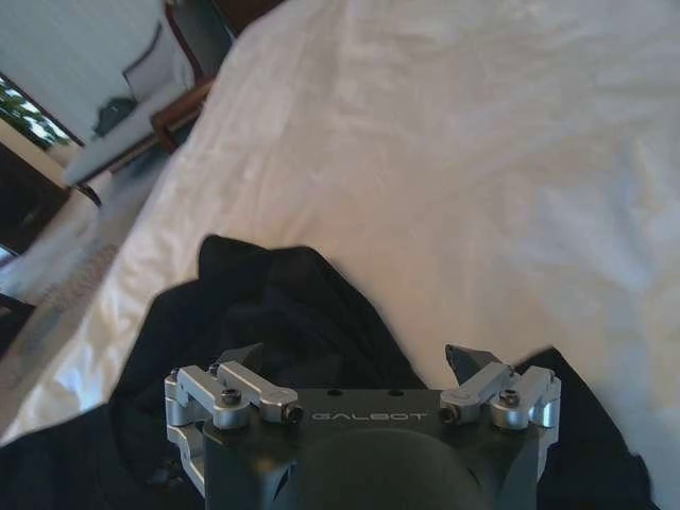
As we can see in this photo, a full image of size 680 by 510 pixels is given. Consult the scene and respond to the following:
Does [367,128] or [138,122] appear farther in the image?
[138,122]

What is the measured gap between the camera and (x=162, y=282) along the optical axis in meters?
0.593

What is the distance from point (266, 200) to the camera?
0.558 meters

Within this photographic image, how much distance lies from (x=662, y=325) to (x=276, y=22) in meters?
1.280

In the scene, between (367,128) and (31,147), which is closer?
(367,128)

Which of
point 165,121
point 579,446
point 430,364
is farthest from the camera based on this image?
point 165,121

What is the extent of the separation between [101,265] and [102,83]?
1759 mm

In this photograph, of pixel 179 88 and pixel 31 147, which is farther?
pixel 31 147

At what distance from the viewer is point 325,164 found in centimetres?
54.2

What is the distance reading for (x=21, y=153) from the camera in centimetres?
404.6

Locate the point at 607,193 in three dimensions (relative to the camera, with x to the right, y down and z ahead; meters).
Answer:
(0.201, -0.048, 0.305)

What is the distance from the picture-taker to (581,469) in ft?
0.655

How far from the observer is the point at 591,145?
1.120ft

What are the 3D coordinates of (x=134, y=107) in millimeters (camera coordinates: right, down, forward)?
(-1616, -1214, 3329)

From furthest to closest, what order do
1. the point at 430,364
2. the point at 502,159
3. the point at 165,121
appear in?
1. the point at 165,121
2. the point at 502,159
3. the point at 430,364

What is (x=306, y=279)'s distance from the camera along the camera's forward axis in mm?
371

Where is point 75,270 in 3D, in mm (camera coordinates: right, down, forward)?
(-1748, 82, 2789)

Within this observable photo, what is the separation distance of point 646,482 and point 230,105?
998 mm

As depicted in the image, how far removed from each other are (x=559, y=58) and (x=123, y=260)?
690 millimetres

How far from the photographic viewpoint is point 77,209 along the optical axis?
3787mm

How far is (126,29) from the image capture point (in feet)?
10.176

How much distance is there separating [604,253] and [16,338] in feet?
10.528

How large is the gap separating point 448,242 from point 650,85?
0.701ft
